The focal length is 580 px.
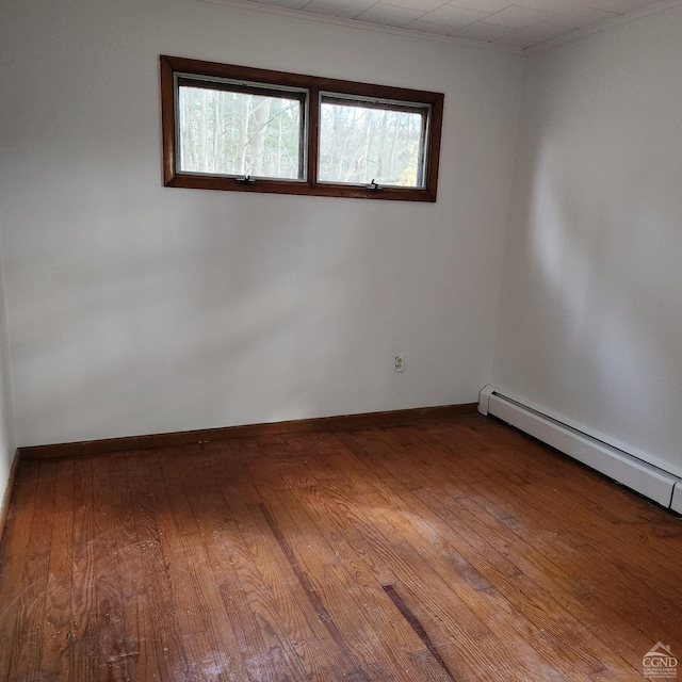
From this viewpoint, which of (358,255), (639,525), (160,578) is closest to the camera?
(160,578)

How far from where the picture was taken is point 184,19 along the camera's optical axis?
285 centimetres

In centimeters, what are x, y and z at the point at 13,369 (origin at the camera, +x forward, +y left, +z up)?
(287, 163, -14)

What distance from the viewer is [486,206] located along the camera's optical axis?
3719 mm

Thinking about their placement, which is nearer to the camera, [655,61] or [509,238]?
[655,61]

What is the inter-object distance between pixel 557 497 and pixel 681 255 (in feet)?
4.18

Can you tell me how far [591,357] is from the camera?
3.17 m

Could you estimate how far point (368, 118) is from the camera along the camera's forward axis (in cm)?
337

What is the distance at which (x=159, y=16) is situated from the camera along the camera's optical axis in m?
2.81

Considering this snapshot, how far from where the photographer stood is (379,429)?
3643 millimetres

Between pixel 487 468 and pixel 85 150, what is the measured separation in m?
2.62

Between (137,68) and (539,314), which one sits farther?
(539,314)

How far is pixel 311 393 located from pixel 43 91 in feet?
6.87

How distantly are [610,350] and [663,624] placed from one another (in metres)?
1.50

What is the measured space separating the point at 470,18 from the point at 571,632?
290 cm

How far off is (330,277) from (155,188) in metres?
1.09

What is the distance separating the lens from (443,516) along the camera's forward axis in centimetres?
258

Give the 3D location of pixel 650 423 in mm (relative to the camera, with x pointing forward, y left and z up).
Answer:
(2852, -1535, -409)

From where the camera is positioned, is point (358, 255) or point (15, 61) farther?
point (358, 255)

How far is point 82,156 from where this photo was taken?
2803 mm

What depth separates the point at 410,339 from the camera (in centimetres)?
371

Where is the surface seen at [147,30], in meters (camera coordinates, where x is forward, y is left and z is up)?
(2.80, 0.94, 1.51)

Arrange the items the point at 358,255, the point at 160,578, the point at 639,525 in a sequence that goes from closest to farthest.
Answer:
1. the point at 160,578
2. the point at 639,525
3. the point at 358,255
